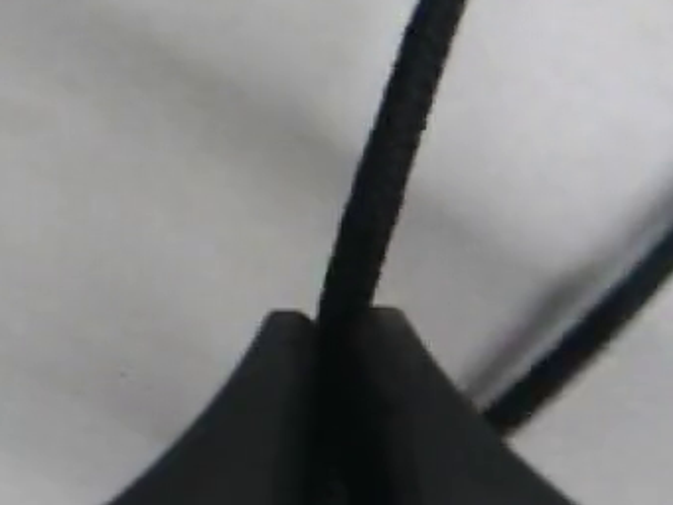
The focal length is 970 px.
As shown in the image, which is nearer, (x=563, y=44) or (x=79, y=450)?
(x=563, y=44)

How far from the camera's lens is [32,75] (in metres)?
0.17

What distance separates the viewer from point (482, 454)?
8.5 centimetres

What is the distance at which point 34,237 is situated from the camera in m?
0.18

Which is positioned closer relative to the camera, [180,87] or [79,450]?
[180,87]

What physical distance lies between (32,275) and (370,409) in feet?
0.35

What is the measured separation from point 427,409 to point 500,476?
1.3 centimetres

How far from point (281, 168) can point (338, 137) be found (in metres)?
0.01

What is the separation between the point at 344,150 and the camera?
0.585 feet

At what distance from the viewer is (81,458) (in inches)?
7.73

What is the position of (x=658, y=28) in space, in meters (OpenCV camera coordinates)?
(0.058, -0.041, 0.176)

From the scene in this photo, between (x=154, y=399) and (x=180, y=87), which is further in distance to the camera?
(x=154, y=399)

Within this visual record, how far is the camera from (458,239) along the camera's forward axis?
186 millimetres

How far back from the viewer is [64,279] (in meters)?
0.18

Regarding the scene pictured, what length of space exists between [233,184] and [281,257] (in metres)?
0.02

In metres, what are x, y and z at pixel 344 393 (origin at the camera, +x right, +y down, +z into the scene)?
(0.001, 0.016, 0.115)

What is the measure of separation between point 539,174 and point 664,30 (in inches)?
1.34

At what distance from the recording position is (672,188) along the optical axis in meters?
0.19

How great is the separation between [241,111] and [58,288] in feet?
0.16

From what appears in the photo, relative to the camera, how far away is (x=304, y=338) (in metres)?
0.11

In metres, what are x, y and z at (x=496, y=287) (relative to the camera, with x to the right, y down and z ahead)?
(0.031, 0.006, 0.190)
